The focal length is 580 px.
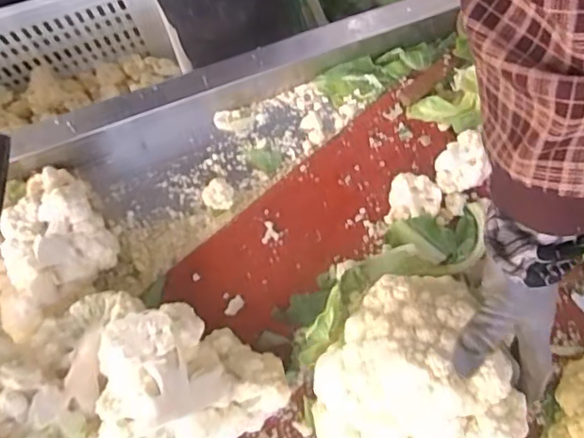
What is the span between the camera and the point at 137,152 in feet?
2.106

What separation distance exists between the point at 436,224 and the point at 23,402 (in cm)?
37.7

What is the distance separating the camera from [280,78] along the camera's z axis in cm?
64.9

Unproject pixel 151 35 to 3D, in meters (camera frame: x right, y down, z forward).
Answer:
(-0.232, -0.312, 0.990)

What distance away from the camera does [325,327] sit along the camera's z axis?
1.562 ft

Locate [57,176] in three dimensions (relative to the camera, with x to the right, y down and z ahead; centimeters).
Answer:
(-22.7, -4.5, 60.0)

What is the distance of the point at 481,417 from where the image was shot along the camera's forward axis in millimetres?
405

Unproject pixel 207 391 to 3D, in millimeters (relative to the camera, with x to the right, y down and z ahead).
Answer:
(-63, 132, 472)

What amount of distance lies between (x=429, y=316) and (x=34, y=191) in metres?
0.401

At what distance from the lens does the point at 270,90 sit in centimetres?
64.8

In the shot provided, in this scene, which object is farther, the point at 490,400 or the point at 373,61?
the point at 373,61

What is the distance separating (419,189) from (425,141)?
73 mm

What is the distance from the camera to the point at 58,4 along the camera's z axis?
2.849 ft

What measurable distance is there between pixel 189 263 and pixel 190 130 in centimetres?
14.8

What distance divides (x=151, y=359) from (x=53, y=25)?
642mm

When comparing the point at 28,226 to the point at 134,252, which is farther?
the point at 134,252

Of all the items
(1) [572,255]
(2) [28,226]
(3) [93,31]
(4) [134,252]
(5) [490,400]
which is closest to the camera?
(1) [572,255]

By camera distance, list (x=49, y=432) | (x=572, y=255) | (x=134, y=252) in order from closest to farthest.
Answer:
(x=572, y=255) → (x=49, y=432) → (x=134, y=252)

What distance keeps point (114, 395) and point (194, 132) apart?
0.287 meters

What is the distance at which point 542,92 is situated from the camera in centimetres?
27.1

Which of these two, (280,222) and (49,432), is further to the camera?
(280,222)

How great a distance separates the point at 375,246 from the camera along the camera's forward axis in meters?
0.581

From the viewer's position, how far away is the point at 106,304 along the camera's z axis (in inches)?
21.42
